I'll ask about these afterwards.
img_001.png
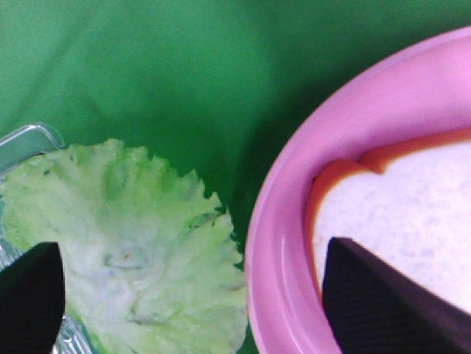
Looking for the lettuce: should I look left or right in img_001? left
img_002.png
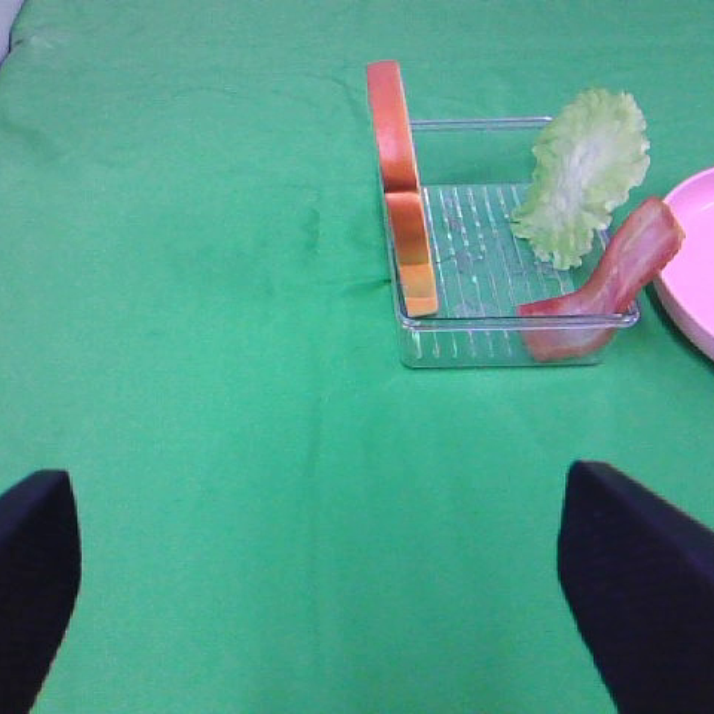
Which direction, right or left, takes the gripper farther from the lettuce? left
